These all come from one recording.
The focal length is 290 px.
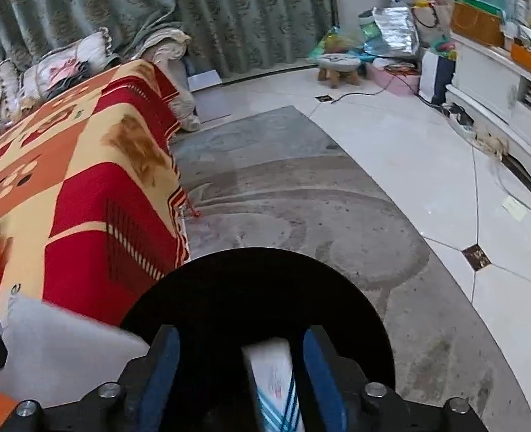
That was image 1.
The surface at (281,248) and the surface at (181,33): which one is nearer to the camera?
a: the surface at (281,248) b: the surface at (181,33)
a: the surface at (281,248)
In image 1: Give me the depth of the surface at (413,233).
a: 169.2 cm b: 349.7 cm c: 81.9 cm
c: 81.9 cm
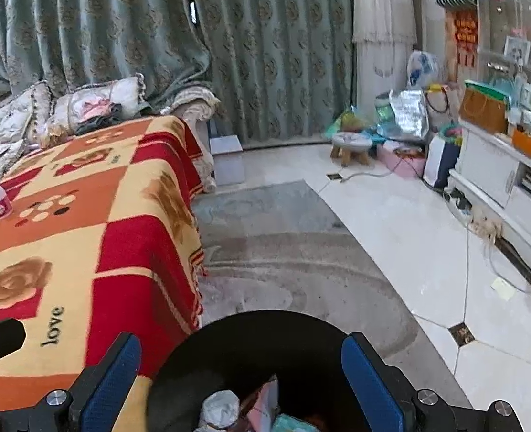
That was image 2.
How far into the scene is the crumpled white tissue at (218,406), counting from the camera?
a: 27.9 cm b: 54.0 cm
a: 27.9 cm
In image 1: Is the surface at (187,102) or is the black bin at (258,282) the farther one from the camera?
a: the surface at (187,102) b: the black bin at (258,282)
a: the surface at (187,102)
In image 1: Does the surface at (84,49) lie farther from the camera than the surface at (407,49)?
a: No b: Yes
a: No
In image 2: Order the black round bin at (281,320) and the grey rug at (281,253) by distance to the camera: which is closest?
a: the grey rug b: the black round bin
b: the black round bin
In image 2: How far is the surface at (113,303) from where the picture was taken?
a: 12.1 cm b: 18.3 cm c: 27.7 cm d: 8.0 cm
c: 27.7 cm
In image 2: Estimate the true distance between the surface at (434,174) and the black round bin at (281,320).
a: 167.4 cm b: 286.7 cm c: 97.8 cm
a: 167.4 cm
